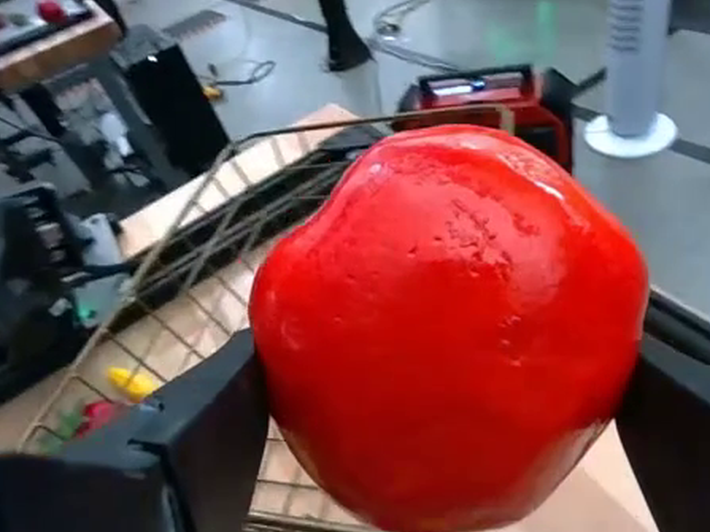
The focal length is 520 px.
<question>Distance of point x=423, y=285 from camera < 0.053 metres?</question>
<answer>No</answer>
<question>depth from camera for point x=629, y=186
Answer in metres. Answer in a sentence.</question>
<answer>The photo places point x=629, y=186 at a depth of 1.542 metres.</answer>
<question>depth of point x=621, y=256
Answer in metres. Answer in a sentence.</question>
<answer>The z-distance from the camera to point x=621, y=256 is 0.087 metres.</answer>
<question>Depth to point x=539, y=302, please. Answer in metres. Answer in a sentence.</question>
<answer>Point x=539, y=302 has a depth from the camera of 0.082 metres.</answer>
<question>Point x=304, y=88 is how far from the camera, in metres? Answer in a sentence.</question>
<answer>In camera coordinates, point x=304, y=88 has a depth of 2.775 metres.</answer>
